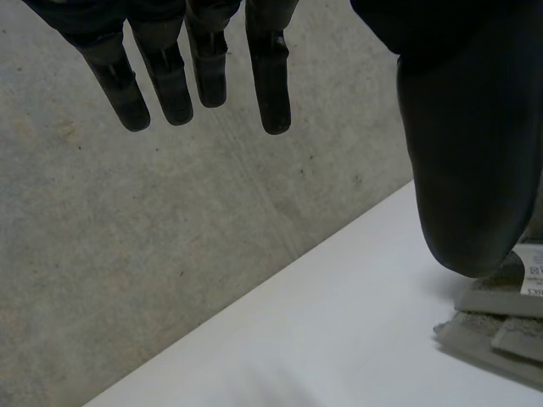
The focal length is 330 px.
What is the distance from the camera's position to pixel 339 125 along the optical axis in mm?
734

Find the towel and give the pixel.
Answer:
(495,326)

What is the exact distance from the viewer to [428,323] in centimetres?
31.9

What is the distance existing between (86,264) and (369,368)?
0.474m

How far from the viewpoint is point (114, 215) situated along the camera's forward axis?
0.570 metres

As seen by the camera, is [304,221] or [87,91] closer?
[87,91]

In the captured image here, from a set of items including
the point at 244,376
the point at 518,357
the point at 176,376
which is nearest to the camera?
the point at 518,357

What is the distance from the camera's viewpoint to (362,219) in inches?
27.76

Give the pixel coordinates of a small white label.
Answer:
(533,273)

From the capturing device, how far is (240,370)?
0.403 meters

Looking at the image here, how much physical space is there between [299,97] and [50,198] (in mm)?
498

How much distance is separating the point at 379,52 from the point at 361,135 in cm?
20.8

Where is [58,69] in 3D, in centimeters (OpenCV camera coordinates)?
(-35.5, -22.8, 54.6)

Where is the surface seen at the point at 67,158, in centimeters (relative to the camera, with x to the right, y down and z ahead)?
(-33.9, -7.9, 54.7)

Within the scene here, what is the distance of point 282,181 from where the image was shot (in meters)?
0.682

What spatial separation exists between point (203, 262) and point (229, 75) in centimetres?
36.4

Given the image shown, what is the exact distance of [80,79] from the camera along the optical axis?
21.94 inches

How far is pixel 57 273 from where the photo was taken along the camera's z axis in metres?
0.538

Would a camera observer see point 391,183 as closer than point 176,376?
No
